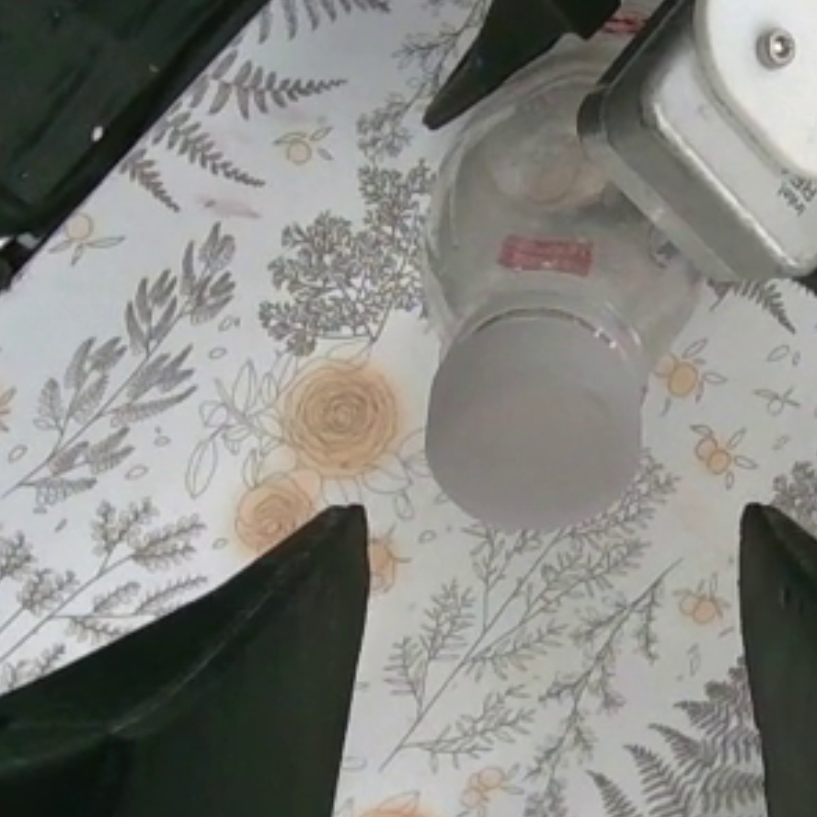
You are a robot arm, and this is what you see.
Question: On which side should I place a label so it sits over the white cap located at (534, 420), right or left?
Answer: right

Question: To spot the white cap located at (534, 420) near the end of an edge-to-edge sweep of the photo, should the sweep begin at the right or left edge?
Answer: left

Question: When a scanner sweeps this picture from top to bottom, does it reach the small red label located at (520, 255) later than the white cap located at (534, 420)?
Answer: no

